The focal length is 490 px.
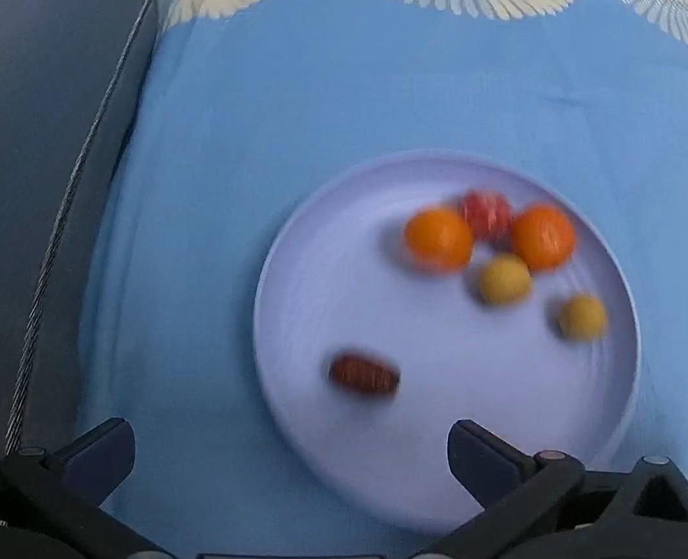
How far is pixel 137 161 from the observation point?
0.946 feet

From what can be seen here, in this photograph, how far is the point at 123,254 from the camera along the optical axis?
10.20 inches

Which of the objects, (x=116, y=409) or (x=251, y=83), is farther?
(x=251, y=83)

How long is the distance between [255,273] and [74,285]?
0.105 meters

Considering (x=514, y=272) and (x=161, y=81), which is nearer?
(x=514, y=272)

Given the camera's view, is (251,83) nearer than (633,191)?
No

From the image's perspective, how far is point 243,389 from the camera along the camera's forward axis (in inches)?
9.07

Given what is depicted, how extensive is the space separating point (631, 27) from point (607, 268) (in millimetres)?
322

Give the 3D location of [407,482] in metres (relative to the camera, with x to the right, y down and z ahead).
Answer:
(0.031, 0.092, 0.206)

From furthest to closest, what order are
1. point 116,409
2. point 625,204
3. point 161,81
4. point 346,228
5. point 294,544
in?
point 161,81 > point 625,204 > point 346,228 > point 116,409 > point 294,544

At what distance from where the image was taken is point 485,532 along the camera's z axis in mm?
67

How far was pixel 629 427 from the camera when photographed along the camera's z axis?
218mm

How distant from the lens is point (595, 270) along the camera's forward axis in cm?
24.3

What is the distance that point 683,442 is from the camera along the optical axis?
211mm

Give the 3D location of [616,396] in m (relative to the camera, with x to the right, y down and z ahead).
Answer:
(0.140, 0.057, 0.212)

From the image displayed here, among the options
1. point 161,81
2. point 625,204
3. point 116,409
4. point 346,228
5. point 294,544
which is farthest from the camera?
point 161,81

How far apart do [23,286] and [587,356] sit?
29.2 centimetres

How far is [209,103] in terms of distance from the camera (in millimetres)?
325

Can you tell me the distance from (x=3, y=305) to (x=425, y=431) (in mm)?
209

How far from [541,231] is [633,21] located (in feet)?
1.144

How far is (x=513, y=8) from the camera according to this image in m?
0.379

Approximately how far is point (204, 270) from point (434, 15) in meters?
0.299

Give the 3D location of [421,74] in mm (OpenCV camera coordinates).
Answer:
(61, -155, 340)
